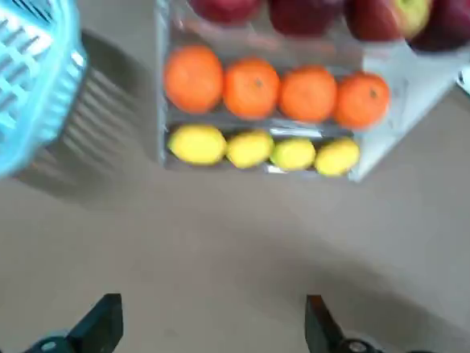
Input: State whether the apple at (374, 20) appears left or right of the gripper. Tell me briefly.
Output: Should be right.
